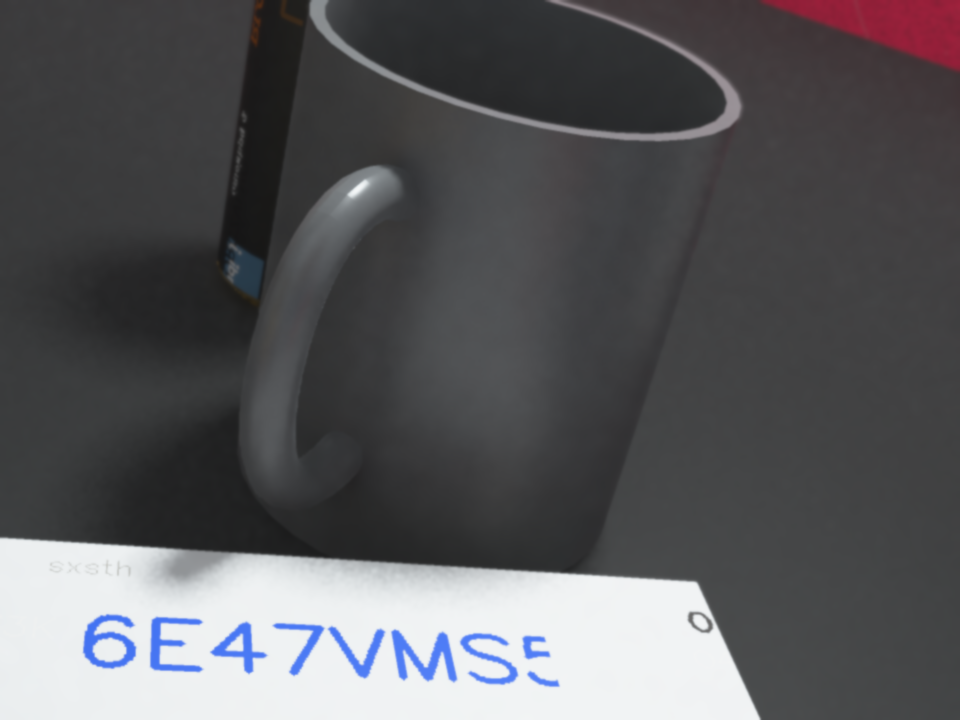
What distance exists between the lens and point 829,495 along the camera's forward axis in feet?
1.196

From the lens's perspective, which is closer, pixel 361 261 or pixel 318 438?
pixel 361 261

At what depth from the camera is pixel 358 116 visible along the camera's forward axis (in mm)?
258

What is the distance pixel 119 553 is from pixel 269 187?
0.141m

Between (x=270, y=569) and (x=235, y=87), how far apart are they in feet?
1.019

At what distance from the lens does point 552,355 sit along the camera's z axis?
27.1 cm

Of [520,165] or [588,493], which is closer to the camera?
[520,165]

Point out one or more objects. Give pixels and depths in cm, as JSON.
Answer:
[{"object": "mug", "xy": [472, 275], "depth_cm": 26.0}]

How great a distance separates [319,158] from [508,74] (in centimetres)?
7.7

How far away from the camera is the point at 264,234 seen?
36.8 cm

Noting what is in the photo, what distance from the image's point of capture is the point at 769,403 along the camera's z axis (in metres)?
0.401

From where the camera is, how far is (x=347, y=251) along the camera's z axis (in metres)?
0.239

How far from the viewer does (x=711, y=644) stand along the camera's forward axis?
0.853ft

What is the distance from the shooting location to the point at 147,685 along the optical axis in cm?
22.0

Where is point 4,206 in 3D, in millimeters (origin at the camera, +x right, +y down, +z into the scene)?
(-136, -44, 401)

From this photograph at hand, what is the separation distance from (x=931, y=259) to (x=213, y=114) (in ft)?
0.891

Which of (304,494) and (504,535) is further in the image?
(504,535)

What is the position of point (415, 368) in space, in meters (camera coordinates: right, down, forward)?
(-0.012, 0.002, 0.271)
